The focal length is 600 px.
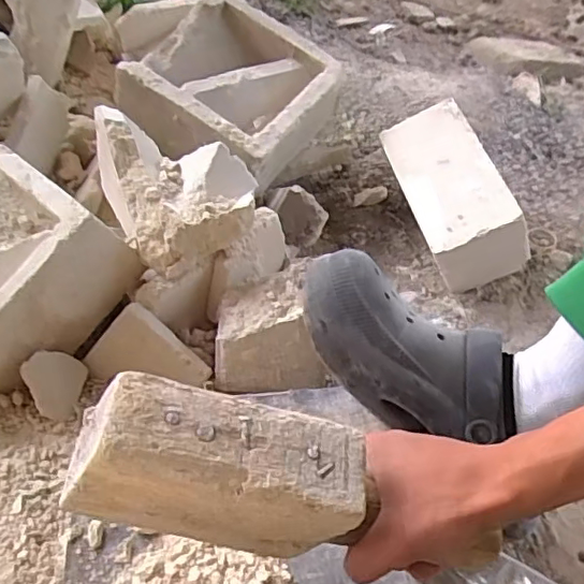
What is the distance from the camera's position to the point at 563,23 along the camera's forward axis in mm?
1695

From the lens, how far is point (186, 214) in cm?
55.2

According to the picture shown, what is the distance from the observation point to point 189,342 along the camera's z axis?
1.969 feet

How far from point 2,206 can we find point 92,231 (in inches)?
4.68

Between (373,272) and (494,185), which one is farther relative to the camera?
(494,185)

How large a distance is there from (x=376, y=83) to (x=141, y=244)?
54.1 centimetres

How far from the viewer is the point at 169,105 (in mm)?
659

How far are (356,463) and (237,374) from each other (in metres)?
0.252

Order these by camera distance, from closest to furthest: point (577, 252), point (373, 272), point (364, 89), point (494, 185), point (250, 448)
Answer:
point (250, 448) < point (373, 272) < point (494, 185) < point (577, 252) < point (364, 89)

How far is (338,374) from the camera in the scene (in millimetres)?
465

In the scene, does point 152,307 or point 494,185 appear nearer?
point 152,307

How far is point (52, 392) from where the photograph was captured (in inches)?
20.72

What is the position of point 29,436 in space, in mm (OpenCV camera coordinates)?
(-223, 123, 512)

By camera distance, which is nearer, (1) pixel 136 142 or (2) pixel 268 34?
(1) pixel 136 142

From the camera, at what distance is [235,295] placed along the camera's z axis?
22.80 inches

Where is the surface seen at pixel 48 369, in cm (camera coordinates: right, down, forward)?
(-21.4, 6.8, 53.1)

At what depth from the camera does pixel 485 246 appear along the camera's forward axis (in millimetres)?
645

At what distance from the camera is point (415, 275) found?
71.3 centimetres

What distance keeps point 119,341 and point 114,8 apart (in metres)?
0.613

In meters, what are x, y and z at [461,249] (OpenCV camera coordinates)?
(0.179, -0.045, 0.640)

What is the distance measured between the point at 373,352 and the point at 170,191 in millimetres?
251

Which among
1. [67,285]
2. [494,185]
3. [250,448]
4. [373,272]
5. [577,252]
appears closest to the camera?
[250,448]

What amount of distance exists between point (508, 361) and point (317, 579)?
0.715ft
